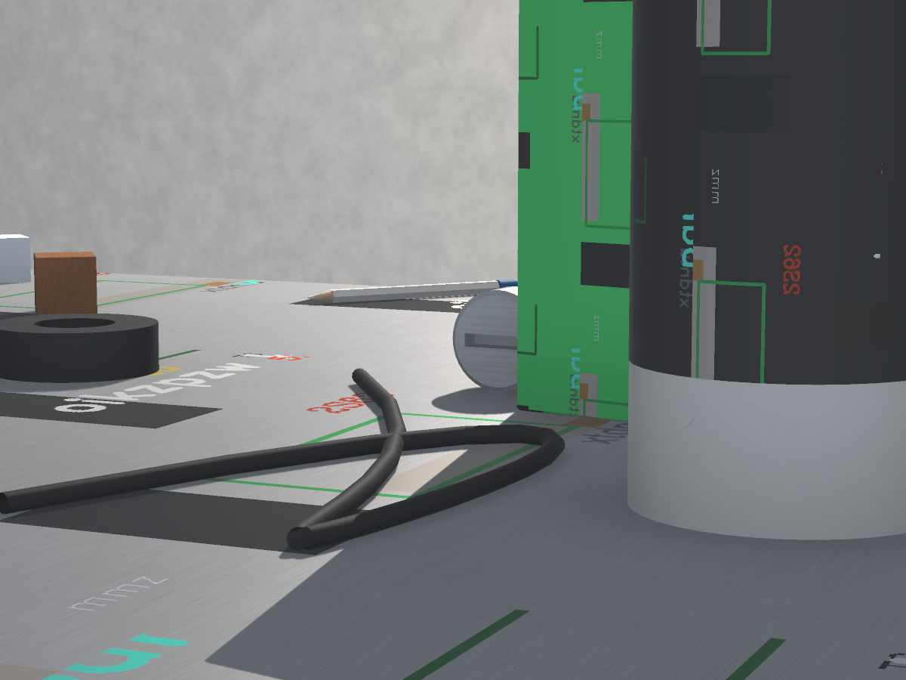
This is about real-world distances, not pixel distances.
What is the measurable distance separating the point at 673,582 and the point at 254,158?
3.72 meters

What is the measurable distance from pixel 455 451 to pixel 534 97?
0.14 metres

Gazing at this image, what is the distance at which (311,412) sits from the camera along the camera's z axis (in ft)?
2.41

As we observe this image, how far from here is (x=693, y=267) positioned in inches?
21.33

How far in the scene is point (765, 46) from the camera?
0.53 metres

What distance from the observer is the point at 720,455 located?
1.780 ft

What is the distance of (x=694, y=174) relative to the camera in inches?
21.21

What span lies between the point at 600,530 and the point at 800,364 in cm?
6.8

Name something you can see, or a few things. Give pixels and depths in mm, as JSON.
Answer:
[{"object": "pencil", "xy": [411, 291], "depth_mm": 1091}]

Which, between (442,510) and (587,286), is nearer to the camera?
(442,510)

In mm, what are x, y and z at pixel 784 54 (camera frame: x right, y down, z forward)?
(82, -71, 524)

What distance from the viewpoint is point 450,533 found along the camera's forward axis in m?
0.55

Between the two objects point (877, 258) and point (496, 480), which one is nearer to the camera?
point (877, 258)

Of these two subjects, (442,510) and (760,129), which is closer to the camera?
(760,129)

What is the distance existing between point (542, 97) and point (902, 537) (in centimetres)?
23.9

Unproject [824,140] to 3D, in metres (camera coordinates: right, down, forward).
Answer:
(0.093, -0.050, 0.525)

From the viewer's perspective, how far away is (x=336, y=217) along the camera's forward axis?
4055mm

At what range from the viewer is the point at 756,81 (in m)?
0.53
